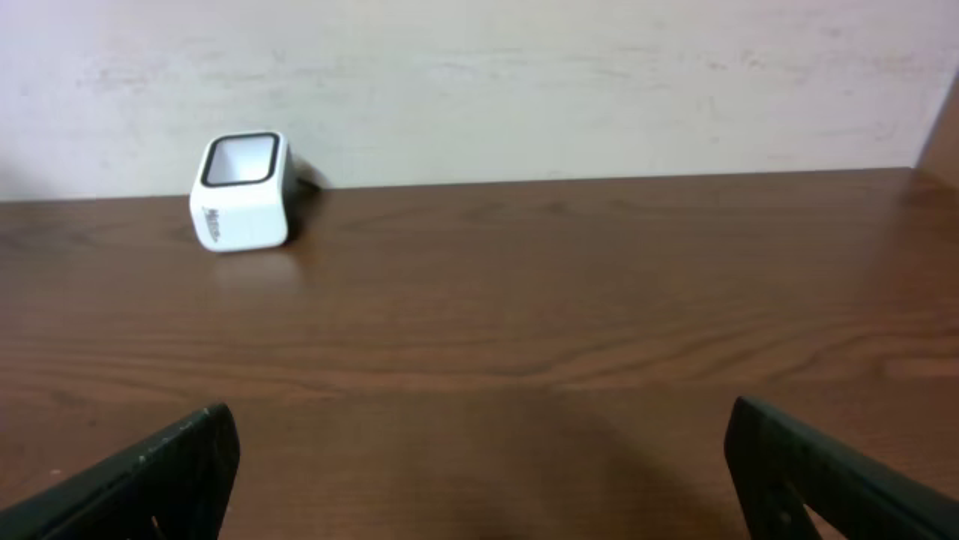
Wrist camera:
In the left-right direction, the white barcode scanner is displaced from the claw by 0.226 m to the left.
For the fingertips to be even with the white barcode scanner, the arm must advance 0.386 m.
